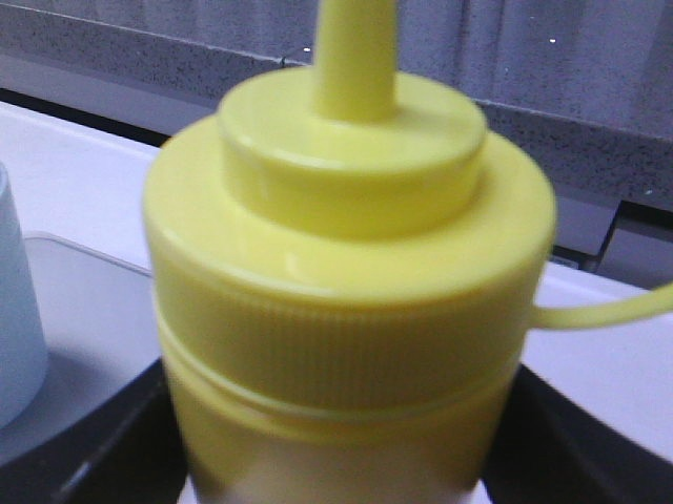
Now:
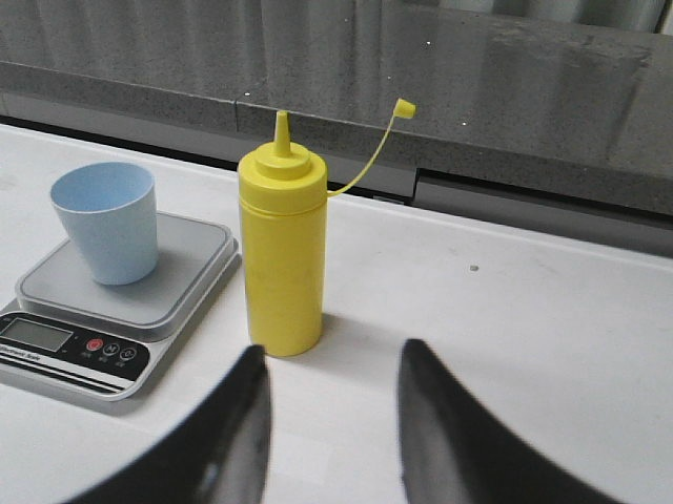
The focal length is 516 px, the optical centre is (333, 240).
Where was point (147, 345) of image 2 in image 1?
out of view
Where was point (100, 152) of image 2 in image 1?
[77, 138]
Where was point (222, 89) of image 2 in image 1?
[265, 42]
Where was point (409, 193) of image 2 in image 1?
[592, 248]
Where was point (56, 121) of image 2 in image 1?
[28, 89]
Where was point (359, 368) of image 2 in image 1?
out of view
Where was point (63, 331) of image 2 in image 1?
out of view
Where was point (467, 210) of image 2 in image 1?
out of view
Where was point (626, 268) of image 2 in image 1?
out of view
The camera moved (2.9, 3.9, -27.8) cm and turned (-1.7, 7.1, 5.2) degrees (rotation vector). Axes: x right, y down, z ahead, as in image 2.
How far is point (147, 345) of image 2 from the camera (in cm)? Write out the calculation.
Match in image 1: out of view, so can't triangulate
Depth by eye ≈ 40.4 cm
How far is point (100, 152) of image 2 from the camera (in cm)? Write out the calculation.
Match in image 1: (77, 138)
Lens distortion: small
With the camera's turn undone = (77, 138) rotated by (1.7, -7.1, -5.2) degrees = (-20, 142)
Disparity in x = -20 − 100 = -120 px
Pixels from centre = -20 − 333 = -353 px
Depth = (focal length × move right − pixels from centre × move ahead) ÷ disparity = (516 × 2.9 − (-353) × (-27.8)) ÷ (-120) = (1496.4 − 9813.4) ÷ (-120) = -8317 ÷ (-120) = 69.3 cm
